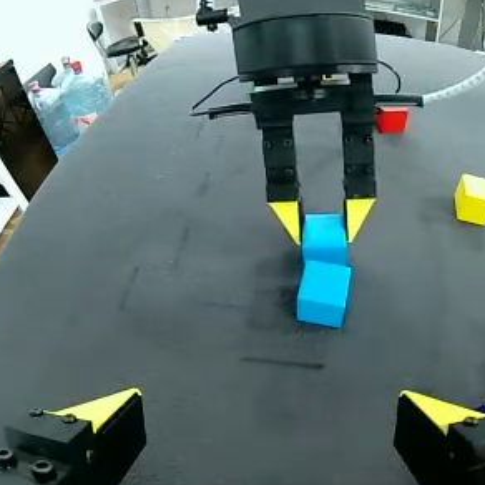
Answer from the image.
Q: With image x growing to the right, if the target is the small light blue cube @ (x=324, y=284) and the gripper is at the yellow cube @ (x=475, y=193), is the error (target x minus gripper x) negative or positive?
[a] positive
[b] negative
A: [b]
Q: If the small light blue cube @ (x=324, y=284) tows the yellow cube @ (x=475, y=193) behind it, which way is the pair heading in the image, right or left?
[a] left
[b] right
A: [a]
